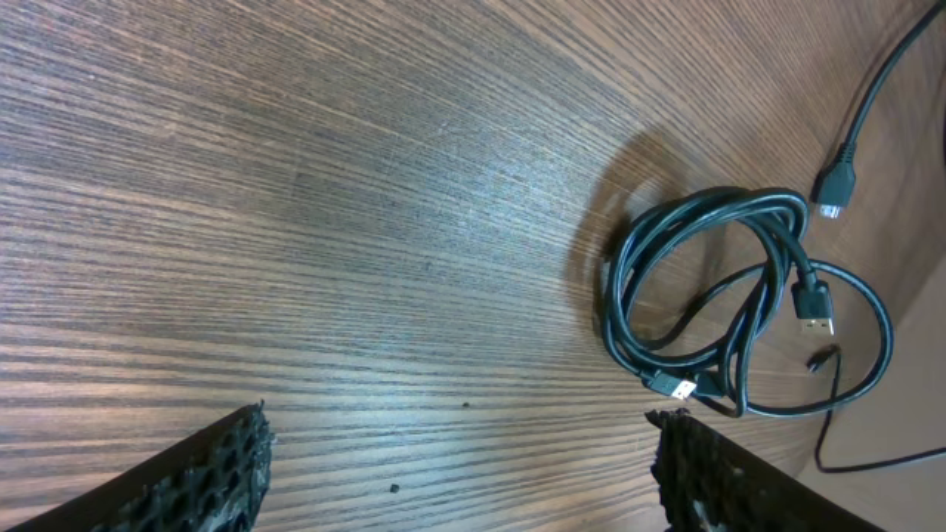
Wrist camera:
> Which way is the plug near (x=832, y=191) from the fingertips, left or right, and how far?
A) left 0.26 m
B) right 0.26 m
B
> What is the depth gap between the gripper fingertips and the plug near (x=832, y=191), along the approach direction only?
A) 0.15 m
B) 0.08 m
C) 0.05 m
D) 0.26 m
D
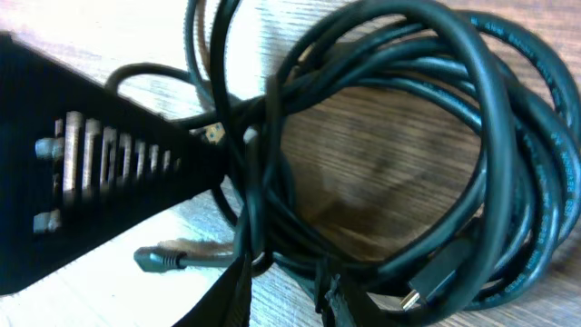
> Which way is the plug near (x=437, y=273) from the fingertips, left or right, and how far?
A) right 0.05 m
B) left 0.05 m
A
